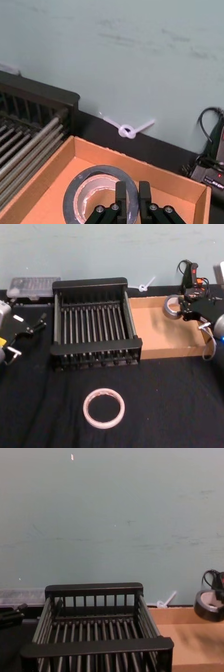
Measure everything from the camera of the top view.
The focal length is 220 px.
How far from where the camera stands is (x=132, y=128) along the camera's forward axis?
0.393 m

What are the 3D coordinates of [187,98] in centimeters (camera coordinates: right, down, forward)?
(11.2, -2.0, 32.2)

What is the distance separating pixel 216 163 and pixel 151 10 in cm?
21.4

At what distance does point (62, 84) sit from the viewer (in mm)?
438

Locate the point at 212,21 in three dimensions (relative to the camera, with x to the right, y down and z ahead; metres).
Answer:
(0.118, -0.107, 0.257)

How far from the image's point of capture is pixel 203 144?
0.350 m

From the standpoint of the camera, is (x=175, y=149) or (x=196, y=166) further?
(x=175, y=149)

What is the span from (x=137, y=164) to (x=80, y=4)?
0.244 m

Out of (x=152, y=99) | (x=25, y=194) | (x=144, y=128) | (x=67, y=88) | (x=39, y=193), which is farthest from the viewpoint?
(x=67, y=88)

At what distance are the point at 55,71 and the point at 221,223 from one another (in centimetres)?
36.5

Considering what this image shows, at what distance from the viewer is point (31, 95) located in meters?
0.330

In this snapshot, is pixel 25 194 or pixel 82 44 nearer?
pixel 25 194

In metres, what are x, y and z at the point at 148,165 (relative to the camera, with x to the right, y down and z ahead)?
(0.048, 0.071, 0.289)

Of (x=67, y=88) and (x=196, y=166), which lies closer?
(x=196, y=166)

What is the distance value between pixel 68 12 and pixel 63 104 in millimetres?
148

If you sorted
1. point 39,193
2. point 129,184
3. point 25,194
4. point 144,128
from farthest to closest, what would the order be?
point 144,128 > point 39,193 > point 25,194 > point 129,184

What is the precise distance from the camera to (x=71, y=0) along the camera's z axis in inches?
13.24

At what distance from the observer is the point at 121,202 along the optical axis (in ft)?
0.517

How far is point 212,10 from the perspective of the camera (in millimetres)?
252

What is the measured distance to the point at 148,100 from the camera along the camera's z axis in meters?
0.358

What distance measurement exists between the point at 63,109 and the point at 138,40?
143 mm

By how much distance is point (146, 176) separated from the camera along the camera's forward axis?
0.300 metres

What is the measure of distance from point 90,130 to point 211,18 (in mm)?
257
